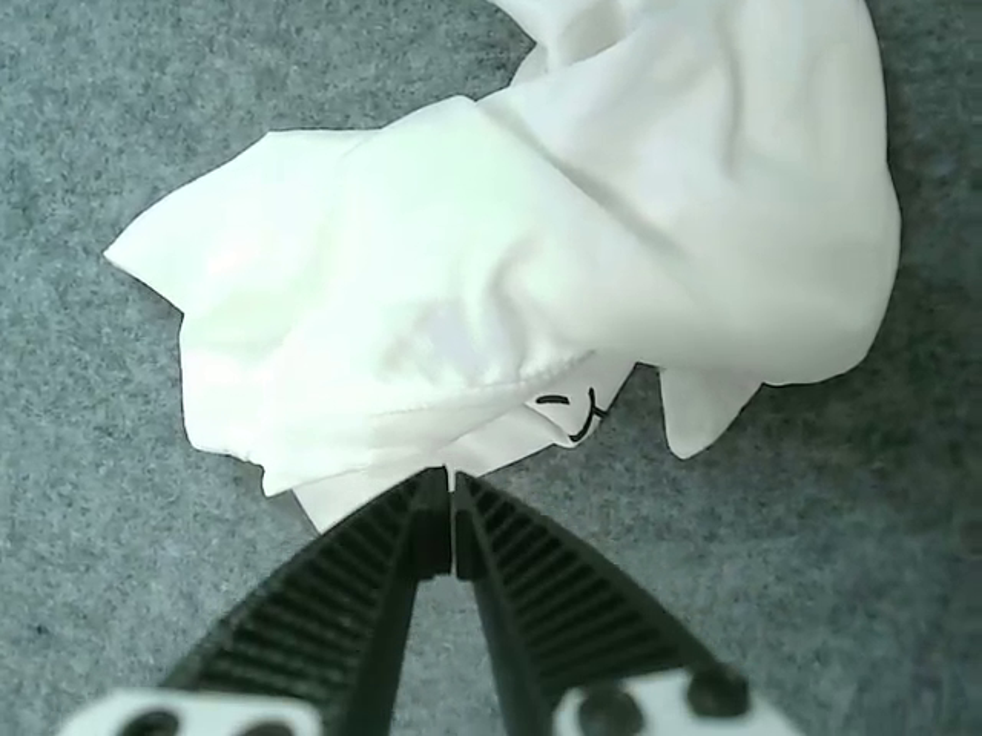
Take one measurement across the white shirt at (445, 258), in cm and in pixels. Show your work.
Actual size ≈ 21.8 cm
Edges: (179, 311), (887, 171)
Apparent size = √((887 − 179)² + (311 − 171)²) = 722 px
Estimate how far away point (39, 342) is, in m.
0.269
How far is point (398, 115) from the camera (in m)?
0.238
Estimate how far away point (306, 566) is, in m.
0.102
